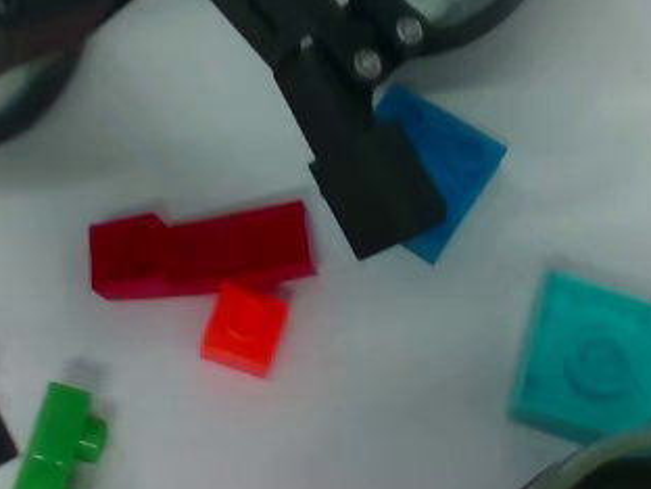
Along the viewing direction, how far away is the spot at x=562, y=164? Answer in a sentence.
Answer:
The spot at x=562, y=164 has a depth from the camera of 30.3 centimeters.
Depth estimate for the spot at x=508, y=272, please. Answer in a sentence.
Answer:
The depth of the spot at x=508, y=272 is 29.1 centimeters.
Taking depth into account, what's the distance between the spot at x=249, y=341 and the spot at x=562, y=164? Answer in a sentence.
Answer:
The estimated distance from the spot at x=562, y=164 to the spot at x=249, y=341 is 8.8 centimeters.
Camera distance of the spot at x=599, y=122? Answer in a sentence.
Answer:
The spot at x=599, y=122 has a depth from the camera of 30.7 centimeters.
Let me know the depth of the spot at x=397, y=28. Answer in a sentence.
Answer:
From the viewpoint of this photo, the spot at x=397, y=28 is 19.0 centimeters away.
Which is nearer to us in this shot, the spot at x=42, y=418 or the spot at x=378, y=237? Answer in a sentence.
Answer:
Looking at the spot at x=42, y=418 and the spot at x=378, y=237, the camera sits closer to the spot at x=378, y=237.
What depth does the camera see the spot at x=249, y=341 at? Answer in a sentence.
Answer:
The spot at x=249, y=341 has a depth from the camera of 27.0 centimeters.
